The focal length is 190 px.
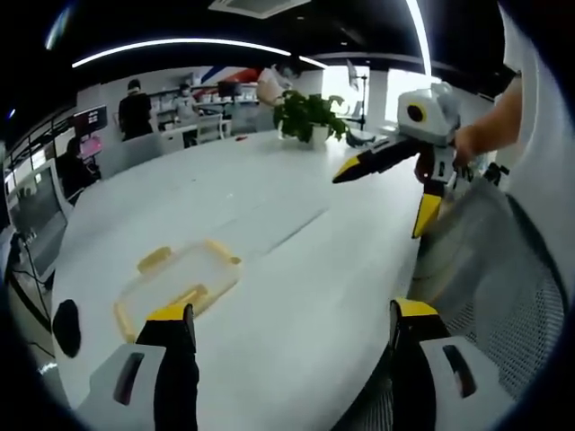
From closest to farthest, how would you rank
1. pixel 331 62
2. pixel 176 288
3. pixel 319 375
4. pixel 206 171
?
1. pixel 319 375
2. pixel 176 288
3. pixel 206 171
4. pixel 331 62

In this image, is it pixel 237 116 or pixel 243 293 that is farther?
pixel 237 116

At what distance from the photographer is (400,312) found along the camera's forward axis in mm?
87

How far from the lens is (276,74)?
4.660 feet

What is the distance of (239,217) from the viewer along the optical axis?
0.359 metres

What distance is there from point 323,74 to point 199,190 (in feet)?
20.659

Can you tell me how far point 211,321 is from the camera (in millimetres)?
180

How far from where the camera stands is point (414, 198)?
458 millimetres

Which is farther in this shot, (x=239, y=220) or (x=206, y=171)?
(x=206, y=171)

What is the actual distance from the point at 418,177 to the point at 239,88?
466.4 cm

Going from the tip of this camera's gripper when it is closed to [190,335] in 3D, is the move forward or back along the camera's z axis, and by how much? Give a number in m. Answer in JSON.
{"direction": "back", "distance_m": 0.056}

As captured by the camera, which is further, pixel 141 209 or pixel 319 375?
pixel 141 209

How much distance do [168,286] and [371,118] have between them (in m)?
5.759

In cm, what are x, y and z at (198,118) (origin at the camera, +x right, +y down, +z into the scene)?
(-152.3, -157.4, 251.1)

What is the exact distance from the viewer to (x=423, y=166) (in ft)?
0.761

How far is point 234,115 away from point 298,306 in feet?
12.374

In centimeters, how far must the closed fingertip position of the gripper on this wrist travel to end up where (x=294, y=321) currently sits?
9.3

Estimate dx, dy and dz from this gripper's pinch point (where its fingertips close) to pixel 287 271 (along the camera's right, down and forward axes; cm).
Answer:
(-0.5, 2.4, 12.8)

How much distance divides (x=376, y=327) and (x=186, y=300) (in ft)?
0.703

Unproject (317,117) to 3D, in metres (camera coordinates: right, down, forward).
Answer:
(0.110, -0.439, 0.757)

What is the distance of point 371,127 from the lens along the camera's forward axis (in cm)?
470.6

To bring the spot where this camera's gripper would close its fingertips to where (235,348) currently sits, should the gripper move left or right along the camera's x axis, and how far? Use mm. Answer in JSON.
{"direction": "left", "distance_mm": 56}

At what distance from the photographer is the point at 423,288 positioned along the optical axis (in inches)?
8.44

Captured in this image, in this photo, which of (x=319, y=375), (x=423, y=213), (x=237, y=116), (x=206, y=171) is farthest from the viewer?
(x=237, y=116)

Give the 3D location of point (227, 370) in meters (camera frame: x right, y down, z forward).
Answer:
(-0.064, 0.151, 0.134)

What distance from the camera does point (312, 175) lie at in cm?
55.9

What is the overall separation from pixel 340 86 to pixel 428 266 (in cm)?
601.8
